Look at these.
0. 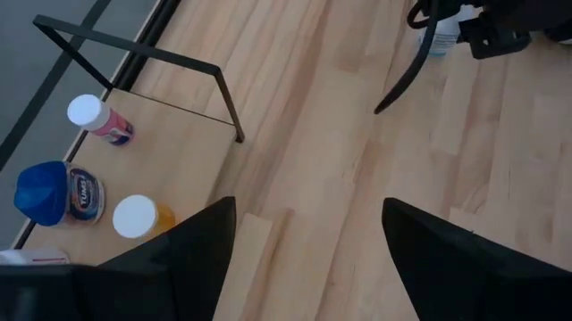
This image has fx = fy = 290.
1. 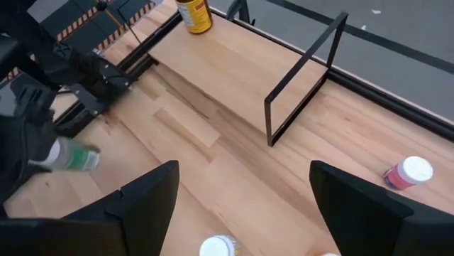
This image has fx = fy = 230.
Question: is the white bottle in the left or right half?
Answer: Left.

